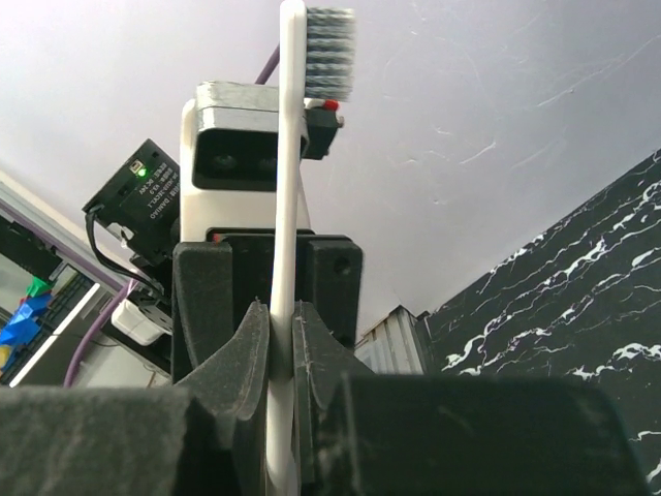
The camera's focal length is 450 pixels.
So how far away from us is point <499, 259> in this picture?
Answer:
I'd estimate 29.4 in.
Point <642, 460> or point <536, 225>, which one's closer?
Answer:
Point <642, 460> is nearer the lens.
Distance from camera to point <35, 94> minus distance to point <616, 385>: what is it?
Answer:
It's 6.4 in deeper.
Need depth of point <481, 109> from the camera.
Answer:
The depth is 26.2 in.
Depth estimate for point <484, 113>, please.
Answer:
26.4 in, roughly.
